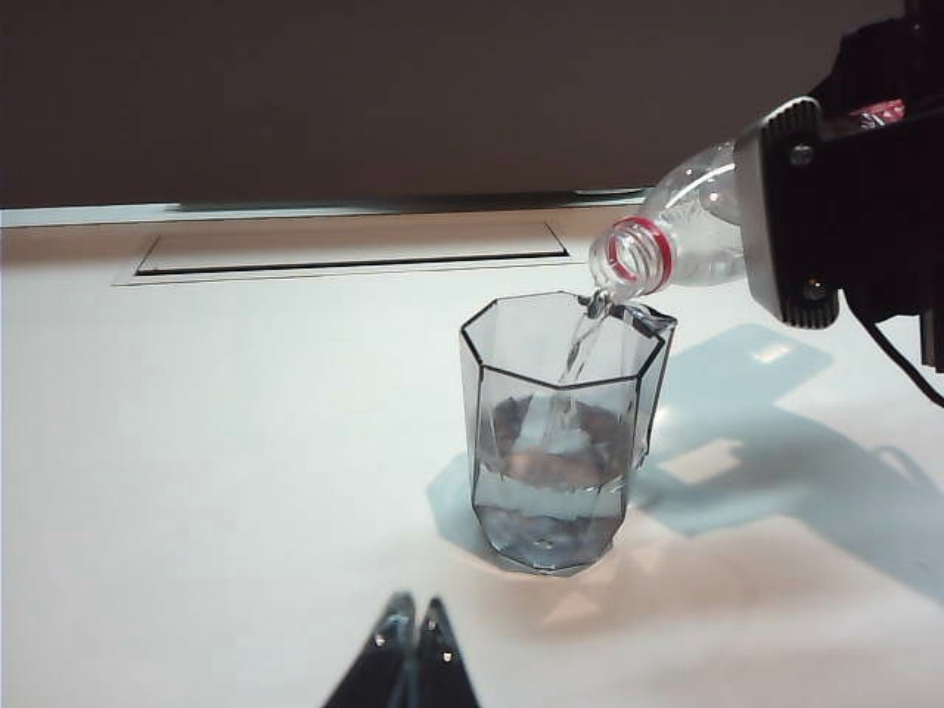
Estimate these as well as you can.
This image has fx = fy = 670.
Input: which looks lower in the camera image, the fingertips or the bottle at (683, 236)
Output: The fingertips.
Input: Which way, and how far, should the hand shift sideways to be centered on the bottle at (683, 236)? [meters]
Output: Right 0.092 m.
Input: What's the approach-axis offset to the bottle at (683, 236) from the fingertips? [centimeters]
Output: 20.9 cm.
